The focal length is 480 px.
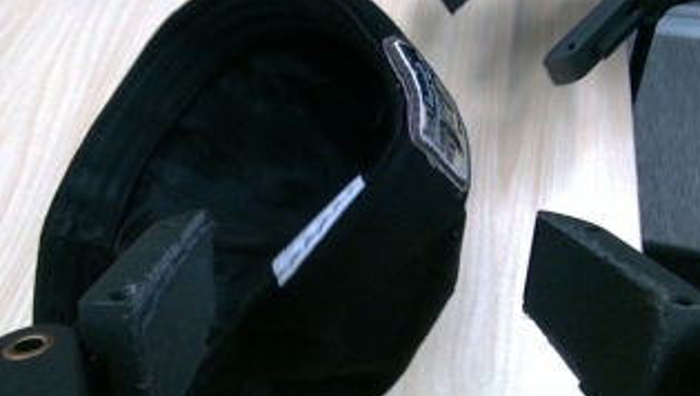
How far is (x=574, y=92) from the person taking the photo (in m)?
0.292

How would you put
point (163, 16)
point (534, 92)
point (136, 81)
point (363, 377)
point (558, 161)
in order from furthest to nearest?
point (163, 16)
point (534, 92)
point (558, 161)
point (136, 81)
point (363, 377)

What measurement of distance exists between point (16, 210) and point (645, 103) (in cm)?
124.0

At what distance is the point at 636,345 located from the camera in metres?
0.072

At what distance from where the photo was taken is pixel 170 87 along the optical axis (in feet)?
0.734

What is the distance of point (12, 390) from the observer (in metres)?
0.054

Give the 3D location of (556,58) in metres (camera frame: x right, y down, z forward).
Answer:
(0.089, -0.060, 0.212)

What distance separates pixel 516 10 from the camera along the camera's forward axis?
0.326 meters

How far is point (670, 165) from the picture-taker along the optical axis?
1.045 m

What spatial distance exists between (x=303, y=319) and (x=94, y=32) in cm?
30.9

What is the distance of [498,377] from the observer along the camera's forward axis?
21.6 centimetres

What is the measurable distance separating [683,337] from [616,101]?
0.255 metres

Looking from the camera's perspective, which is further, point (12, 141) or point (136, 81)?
point (12, 141)

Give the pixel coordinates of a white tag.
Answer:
(318,232)

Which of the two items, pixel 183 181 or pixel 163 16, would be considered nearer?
pixel 183 181

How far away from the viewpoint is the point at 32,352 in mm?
61

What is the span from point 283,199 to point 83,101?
0.564ft

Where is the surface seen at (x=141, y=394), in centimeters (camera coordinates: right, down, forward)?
(-3.0, 2.8, 6.7)
